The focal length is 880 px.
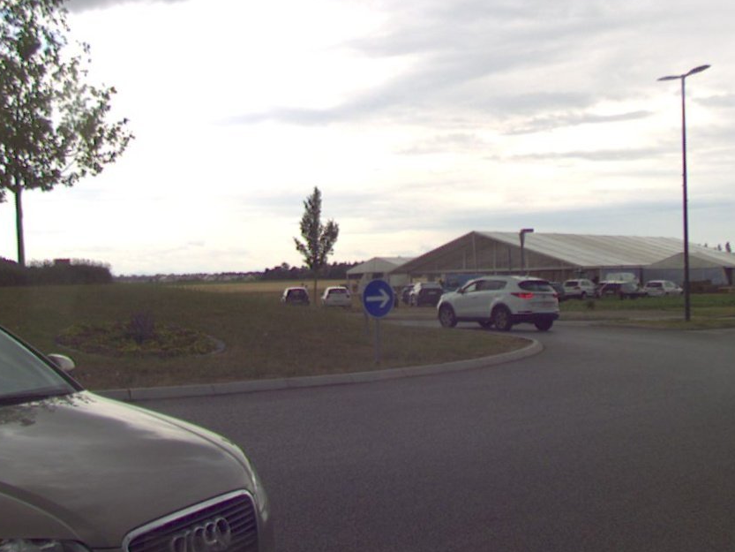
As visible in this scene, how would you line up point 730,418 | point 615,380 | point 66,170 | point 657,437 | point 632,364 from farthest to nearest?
point 66,170 → point 632,364 → point 615,380 → point 730,418 → point 657,437

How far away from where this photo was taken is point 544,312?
25.7m

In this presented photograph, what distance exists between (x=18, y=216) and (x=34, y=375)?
17800mm

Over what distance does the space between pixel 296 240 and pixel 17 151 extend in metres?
21.4

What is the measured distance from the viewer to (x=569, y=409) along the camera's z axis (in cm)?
952

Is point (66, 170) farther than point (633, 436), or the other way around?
point (66, 170)

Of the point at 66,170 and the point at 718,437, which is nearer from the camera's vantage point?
the point at 718,437

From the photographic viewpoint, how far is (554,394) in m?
10.6

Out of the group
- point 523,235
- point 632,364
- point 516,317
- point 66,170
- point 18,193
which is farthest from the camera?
point 523,235

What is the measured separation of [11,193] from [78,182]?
246 centimetres

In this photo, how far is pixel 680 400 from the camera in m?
10.2

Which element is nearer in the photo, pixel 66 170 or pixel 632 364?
pixel 632 364

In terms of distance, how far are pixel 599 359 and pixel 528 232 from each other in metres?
21.5

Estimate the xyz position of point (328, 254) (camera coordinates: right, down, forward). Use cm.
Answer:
(-184, -96, 4062)

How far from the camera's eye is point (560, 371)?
1344 cm

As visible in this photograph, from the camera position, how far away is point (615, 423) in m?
8.53

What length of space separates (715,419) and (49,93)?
1561 centimetres

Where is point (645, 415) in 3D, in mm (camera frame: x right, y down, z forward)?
(2799, 1371, 9081)

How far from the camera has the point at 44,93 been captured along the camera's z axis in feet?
63.1

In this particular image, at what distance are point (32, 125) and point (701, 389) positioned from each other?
1404 cm

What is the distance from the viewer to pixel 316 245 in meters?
40.8

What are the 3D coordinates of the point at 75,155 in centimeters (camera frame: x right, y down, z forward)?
(-682, -271, 2014)

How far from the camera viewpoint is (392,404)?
381 inches
